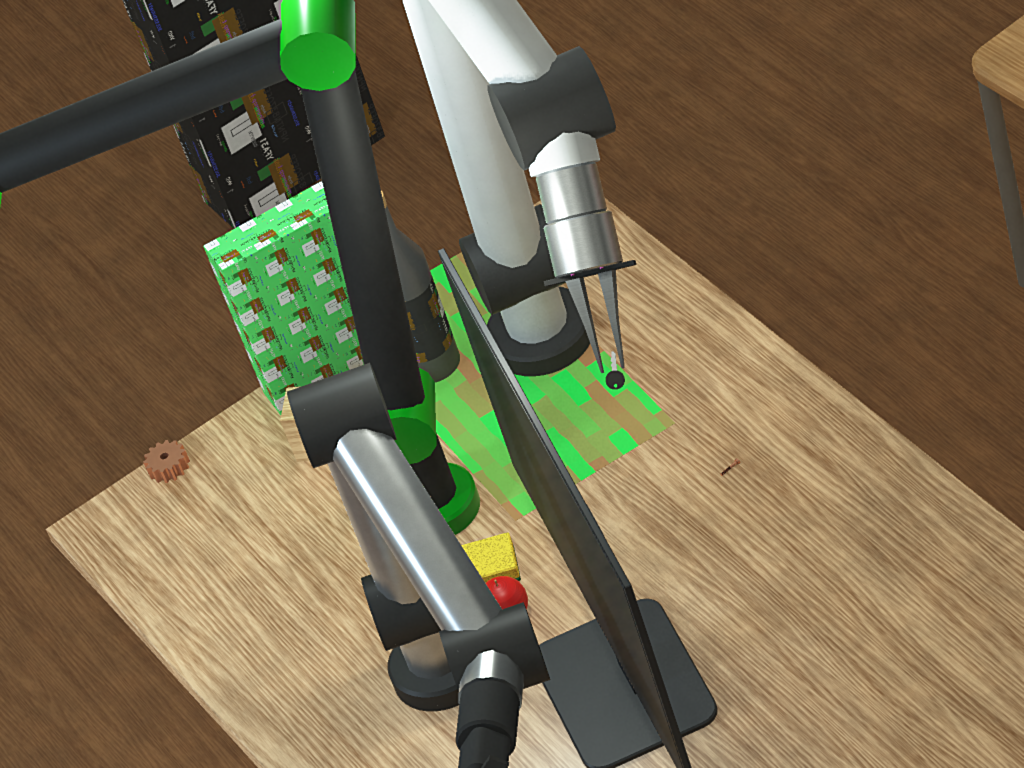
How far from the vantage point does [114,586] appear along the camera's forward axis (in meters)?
4.78

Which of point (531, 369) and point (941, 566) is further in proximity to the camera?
point (531, 369)

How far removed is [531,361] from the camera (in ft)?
15.86

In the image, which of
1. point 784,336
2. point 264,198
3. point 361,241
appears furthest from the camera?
point 264,198

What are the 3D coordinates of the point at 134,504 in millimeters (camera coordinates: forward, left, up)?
(4871, 486, -155)

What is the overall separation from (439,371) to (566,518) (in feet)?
2.35

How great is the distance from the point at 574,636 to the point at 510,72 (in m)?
0.71

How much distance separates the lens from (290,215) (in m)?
4.77

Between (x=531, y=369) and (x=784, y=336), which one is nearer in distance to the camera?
(x=531, y=369)

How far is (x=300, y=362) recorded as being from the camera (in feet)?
16.00

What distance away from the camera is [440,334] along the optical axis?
4852 mm

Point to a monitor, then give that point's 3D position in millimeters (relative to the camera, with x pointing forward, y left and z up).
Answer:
(614, 645), at (4302, -117, -298)

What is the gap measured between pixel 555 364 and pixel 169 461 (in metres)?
0.52

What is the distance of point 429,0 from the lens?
4.30 m

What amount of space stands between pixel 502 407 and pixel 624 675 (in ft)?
1.16

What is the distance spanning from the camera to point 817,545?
4542 mm

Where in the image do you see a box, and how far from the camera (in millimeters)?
[288,294], 4801 millimeters

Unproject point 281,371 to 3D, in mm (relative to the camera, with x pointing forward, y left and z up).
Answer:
(4869, 297, 16)

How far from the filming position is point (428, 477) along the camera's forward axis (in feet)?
15.24
